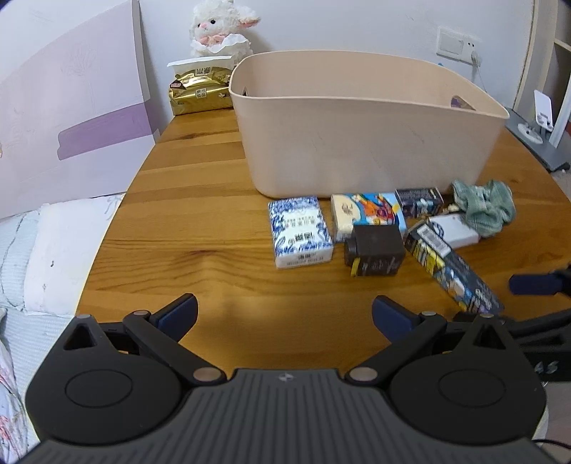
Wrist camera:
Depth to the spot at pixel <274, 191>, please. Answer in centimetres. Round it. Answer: ~26 cm.
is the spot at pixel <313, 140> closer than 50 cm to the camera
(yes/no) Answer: Yes.
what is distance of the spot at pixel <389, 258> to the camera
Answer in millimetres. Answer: ~197 mm.
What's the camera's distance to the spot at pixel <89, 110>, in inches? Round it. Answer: ~20 in.
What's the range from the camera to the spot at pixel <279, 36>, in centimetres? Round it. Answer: ~53 cm.
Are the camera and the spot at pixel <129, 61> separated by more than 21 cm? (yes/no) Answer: Yes.
